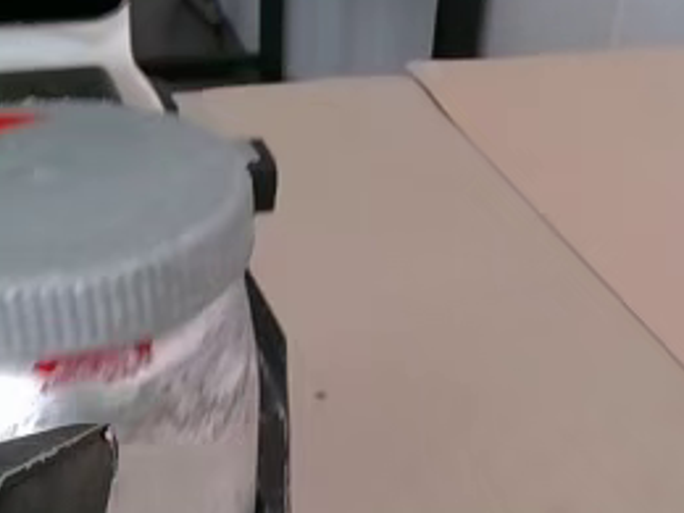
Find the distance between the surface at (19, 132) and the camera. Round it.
About 13cm
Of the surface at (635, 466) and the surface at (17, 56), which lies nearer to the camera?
The surface at (17, 56)
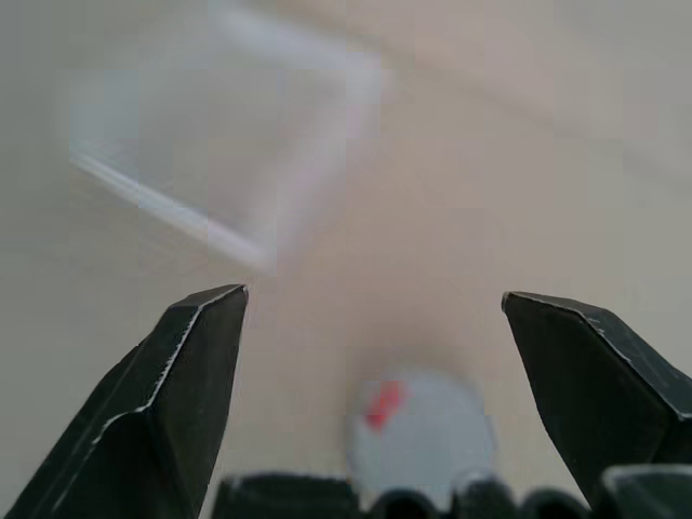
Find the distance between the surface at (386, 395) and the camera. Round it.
About 16cm
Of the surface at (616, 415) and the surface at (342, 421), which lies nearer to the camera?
The surface at (616, 415)
